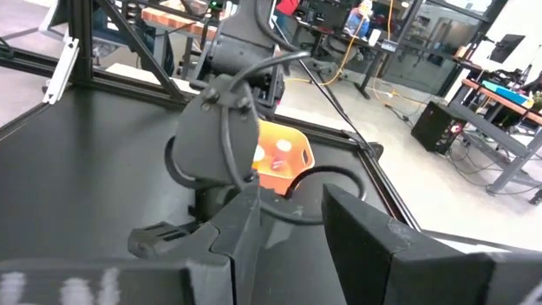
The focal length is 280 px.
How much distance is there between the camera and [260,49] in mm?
261

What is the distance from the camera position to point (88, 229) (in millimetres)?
350

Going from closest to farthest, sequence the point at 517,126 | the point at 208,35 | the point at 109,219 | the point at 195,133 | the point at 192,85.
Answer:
the point at 195,133 → the point at 192,85 → the point at 109,219 → the point at 208,35 → the point at 517,126

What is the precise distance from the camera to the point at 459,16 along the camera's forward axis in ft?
13.851

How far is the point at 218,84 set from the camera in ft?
0.618

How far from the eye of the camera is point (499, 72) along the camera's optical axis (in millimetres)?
3098

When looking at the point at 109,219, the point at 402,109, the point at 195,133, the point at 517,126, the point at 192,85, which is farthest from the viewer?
the point at 402,109

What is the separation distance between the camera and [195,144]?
0.612 feet

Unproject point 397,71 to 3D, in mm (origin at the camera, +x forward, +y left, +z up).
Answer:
(4625, -2087, 1337)

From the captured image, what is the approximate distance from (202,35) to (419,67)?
4213mm

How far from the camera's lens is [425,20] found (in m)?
4.239

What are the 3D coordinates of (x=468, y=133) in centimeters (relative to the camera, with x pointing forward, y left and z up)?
(325.0, -229.5, 21.6)

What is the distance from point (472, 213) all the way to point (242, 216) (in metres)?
2.834

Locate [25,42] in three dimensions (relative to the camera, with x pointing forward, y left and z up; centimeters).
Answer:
(254.7, 225.2, 101.4)

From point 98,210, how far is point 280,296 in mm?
265

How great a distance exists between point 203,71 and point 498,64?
4166 millimetres

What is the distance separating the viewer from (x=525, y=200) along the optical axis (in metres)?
2.823

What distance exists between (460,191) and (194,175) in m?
3.017

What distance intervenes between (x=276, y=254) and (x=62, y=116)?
0.468 meters

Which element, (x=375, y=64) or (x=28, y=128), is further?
(x=375, y=64)

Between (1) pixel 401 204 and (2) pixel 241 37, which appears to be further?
(1) pixel 401 204

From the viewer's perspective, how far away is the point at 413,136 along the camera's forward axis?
3.423m

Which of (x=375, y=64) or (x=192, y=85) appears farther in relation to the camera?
(x=375, y=64)
